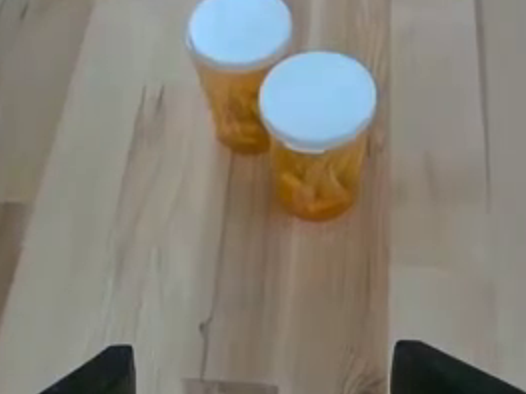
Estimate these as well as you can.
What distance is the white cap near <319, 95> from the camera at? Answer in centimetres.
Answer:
around 25.3 centimetres
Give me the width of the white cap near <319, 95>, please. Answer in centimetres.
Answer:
around 4.4 centimetres
